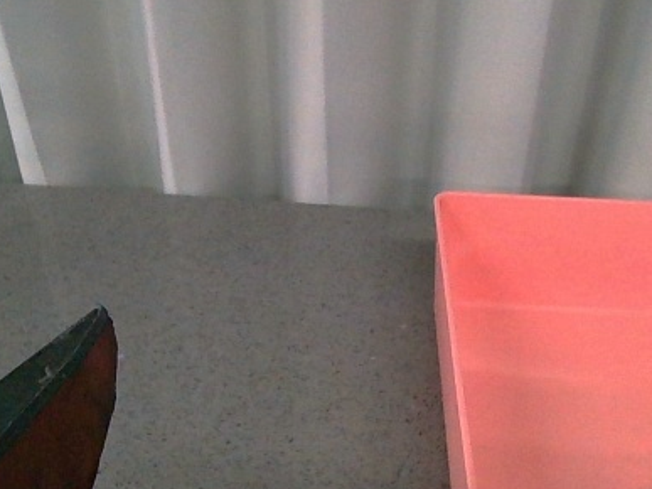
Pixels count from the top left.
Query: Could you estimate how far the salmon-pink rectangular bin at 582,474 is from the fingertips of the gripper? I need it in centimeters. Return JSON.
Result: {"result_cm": 38.7}
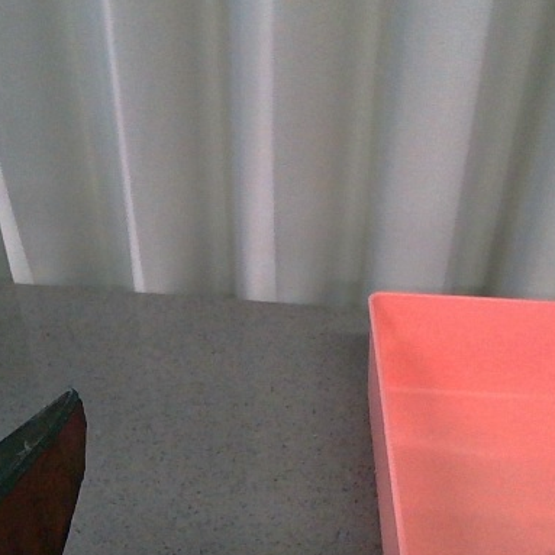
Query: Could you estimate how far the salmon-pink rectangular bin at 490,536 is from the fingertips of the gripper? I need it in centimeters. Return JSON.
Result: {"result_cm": 38.5}
